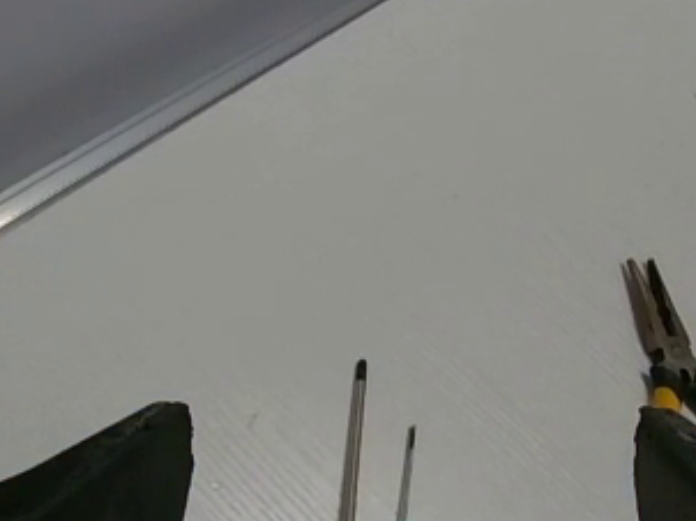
Input: Work out how far the point at (542, 162) is from the camera's viewpoint. Report lengths in inches.
Output: 20.7 in.
Input: If you stretched a string from the point at (132, 178) straight to the point at (542, 162), how long would it be (inches)?
Output: 9.1 in.
Input: Which is closest to the camera between the point at (462, 229) and the point at (409, 441)?
Output: The point at (409, 441).
Input: Tell me the distance between the camera and the point at (222, 250). Report lengths in inches.
Output: 17.5 in.
Input: Report the depth value at the point at (132, 178). Report lengths in inches.
Output: 17.8 in.
Input: How far from the camera would you say the point at (510, 485) is (inches)?
Output: 16.6 in.
Input: Any idea how far the point at (222, 250) is from the point at (259, 49) (inches)?
Output: 5.6 in.
